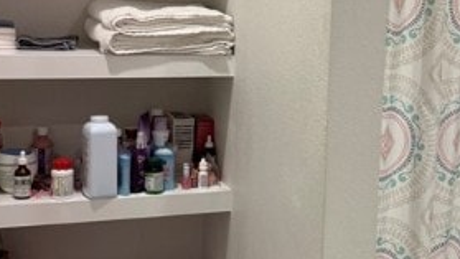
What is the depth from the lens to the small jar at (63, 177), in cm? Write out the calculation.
Edges: (62, 156), (62, 197)
True size across the line of sight ≈ 9.6 cm
Size in pixels = 197 - 156 = 41 px
Focal length ≈ 890 px
Distance = focal length × true size / size in pixels = 890 × 9.6 / 41 = 208.4 cm
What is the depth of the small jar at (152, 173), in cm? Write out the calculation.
Edges: (154, 156), (154, 194)
True size across the line of sight ≈ 9.2 cm
Size in pixels = 194 - 156 = 38 px
Distance = focal length × true size / size in pixels = 890 × 9.2 / 38 = 215.5 cm
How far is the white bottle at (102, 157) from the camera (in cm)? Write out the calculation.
Edges: (100, 115), (99, 200)
True size across the line of sight ≈ 19.9 cm
Size in pixels = √((100 - 99)² + (200 - 115)²) = 85 px
Distance = focal length × true size / size in pixels = 890 × 19.9 / 85 = 208.4 cm
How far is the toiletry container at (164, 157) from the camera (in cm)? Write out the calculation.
Edges: (157, 121), (172, 190)
True size across the line of sight ≈ 17.6 cm
Size in pixels = √((172 - 157)² + (190 - 121)²) = 71 px
Distance = focal length × true size / size in pixels = 890 × 17.6 / 71 = 220.6 cm
